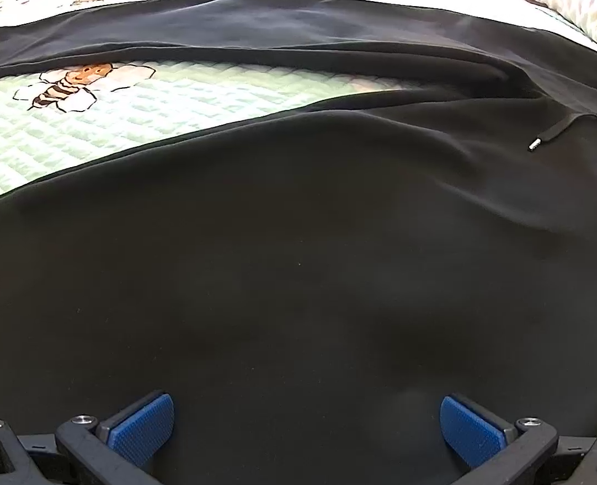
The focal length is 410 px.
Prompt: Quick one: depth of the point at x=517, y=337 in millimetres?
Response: 161 millimetres

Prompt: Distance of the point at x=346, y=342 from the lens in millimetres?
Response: 154 millimetres

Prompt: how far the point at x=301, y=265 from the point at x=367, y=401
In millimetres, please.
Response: 64 millimetres

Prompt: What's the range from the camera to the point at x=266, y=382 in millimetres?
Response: 142 millimetres

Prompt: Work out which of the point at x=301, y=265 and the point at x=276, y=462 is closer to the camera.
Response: the point at x=276, y=462

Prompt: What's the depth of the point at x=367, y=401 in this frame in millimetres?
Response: 139 millimetres

